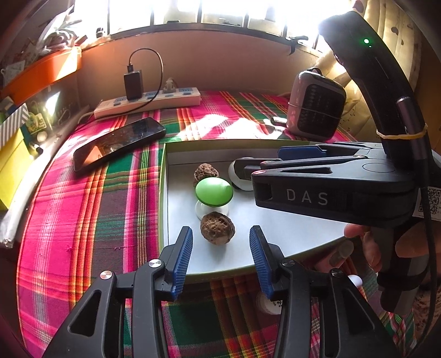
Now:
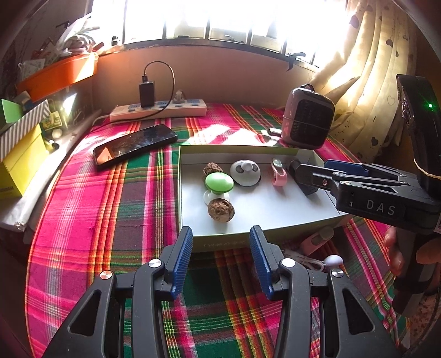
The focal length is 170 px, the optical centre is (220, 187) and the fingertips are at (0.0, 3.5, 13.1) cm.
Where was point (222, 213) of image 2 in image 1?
[218, 235]
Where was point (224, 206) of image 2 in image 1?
[221, 225]
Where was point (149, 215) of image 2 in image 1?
[130, 234]
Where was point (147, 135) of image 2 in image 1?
[130, 132]
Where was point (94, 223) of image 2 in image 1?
[72, 244]
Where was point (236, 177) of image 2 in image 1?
[236, 180]
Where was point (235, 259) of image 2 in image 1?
[235, 289]
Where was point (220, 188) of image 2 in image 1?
[215, 201]
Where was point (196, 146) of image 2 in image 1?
[185, 143]
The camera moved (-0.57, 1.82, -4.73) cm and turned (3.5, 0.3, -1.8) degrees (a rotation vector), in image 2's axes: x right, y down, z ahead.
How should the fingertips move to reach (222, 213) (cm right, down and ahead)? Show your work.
In image 1: (218, 235)
Lens distortion: small
With the camera's turn undone = (218, 235) rotated by (-3.5, -0.3, 1.8) degrees = (215, 246)
Shift in y = 246 - 213 = 33 px
Pixels from centre = 246 - 187 = 59 px
Depth = (focal length · move down - pixels from centre · move ahead) / shift = (170 · 1.82 - 59 · (-4.73)) / 33 = (309.4 - (-279.07)) / 33 = 588.47 / 33 = 17.8 cm
Right of the camera = (x - centre x) · depth / focal length = (222 - 220) · 17.8 / 170 = 0.2 cm
Down from the camera = (y - centre y) · depth / focal length = (213 - 187) · 17.8 / 170 = 2.7 cm
From the fingertips = (right, down, depth) - fingertips = (0.2, 2.7, 17.8) - (0.0, 3.5, 13.1) = (0.2, -0.8, 4.7) cm
If I closed now, would that point be between the fingertips? no
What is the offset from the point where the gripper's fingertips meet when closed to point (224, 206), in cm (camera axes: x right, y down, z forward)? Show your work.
In image 1: (221, 225)
Lens distortion: small
With the camera's turn undone = (221, 225) rotated by (-3.5, -0.3, 1.8) degrees = (219, 236)
Shift in y = 236 - 206 = 30 px
Pixels from centre = 236 - 187 = 49 px
Depth = (focal length · move down - pixels from centre · move ahead) / shift = (170 · 1.82 - 49 · (-4.73)) / 30 = (309.4 - (-231.77)) / 30 = 541.17 / 30 = 18.0 cm
Right of the camera = (x - centre x) · depth / focal length = (224 - 220) · 18.0 / 170 = 0.4 cm
Down from the camera = (y - centre y) · depth / focal length = (206 - 187) · 18.0 / 170 = 2.0 cm
From the fingertips = (right, down, depth) - fingertips = (0.4, 2.0, 18.0) - (0.0, 3.5, 13.1) = (0.4, -1.5, 4.9) cm
If I closed now, would that point be between the fingertips? no
